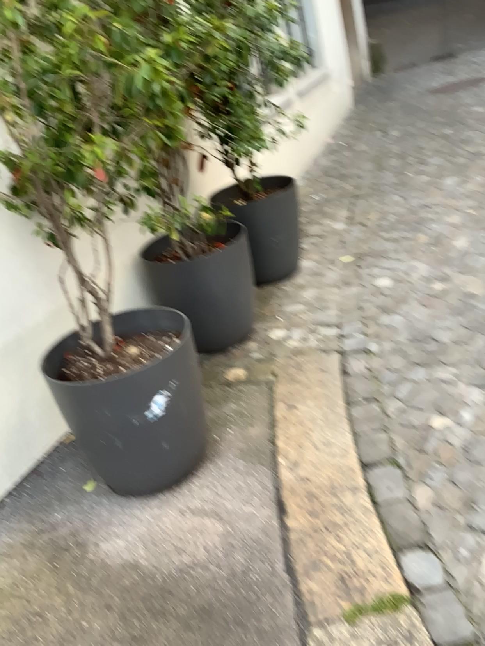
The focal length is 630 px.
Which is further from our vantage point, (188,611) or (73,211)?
(73,211)

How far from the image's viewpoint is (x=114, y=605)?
1.84 meters

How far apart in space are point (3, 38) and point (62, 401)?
1278 millimetres

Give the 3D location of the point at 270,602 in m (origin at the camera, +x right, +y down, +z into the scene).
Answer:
(0.08, 0.78, 1.74)

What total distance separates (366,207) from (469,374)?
2479 mm

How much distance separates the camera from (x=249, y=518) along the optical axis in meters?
2.06

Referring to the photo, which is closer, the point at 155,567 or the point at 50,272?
the point at 155,567

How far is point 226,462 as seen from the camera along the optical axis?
2.34 metres

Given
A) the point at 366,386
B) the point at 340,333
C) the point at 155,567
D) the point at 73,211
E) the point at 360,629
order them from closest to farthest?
the point at 360,629 < the point at 155,567 < the point at 73,211 < the point at 366,386 < the point at 340,333

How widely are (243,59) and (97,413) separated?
188cm

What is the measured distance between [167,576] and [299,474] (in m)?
0.57

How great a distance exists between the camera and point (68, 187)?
213 cm

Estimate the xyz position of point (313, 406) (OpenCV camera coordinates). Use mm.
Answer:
(291, 343, 2546)

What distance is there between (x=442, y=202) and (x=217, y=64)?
243cm

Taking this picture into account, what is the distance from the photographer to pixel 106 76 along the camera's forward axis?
6.43ft

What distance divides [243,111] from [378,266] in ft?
4.41

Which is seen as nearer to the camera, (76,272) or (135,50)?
(135,50)

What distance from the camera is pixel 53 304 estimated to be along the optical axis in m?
2.74

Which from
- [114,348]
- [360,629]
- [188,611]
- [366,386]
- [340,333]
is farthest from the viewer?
[340,333]

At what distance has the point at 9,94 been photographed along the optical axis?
2.03m

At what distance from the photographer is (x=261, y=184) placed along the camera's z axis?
3573mm

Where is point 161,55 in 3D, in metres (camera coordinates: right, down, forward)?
(-0.27, -0.90, 2.11)

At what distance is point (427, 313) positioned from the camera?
3.00m
